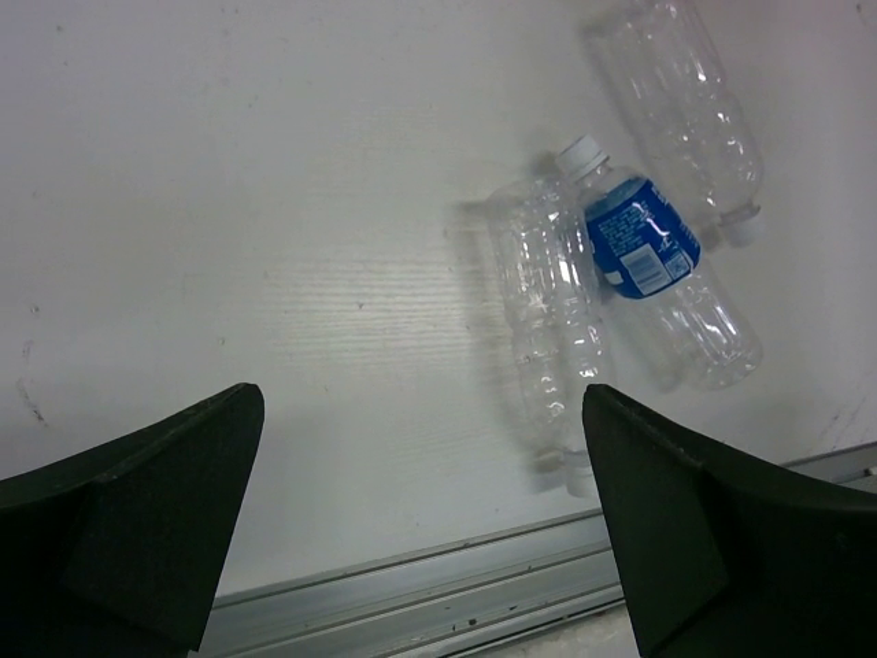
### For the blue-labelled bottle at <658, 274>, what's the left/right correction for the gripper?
right 0.153 m

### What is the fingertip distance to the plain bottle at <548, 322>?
approximately 0.257 m

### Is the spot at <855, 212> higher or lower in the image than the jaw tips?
higher

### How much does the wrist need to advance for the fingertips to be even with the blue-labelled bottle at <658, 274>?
approximately 0.180 m

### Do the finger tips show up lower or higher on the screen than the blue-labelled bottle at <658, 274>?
lower

